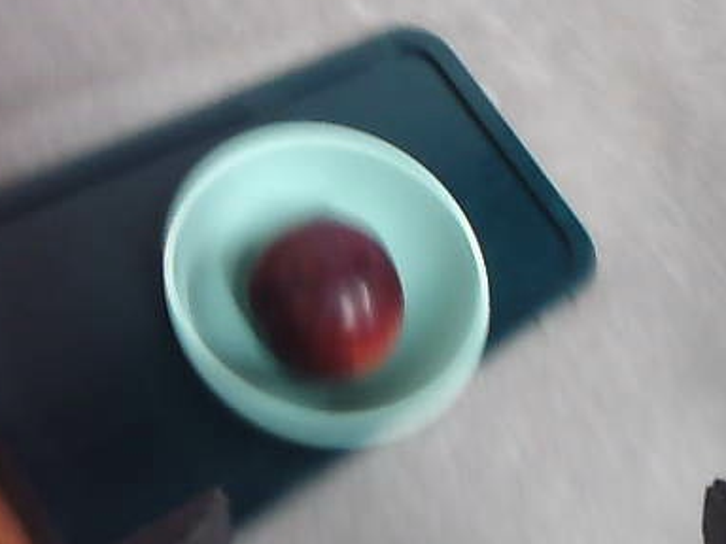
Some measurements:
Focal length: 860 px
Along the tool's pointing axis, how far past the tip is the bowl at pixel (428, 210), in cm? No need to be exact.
25
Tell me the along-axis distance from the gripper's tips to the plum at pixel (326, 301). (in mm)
198
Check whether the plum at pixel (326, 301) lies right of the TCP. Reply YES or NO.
NO
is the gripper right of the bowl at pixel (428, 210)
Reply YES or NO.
YES
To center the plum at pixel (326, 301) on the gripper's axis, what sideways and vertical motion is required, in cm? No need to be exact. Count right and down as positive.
-6, 4
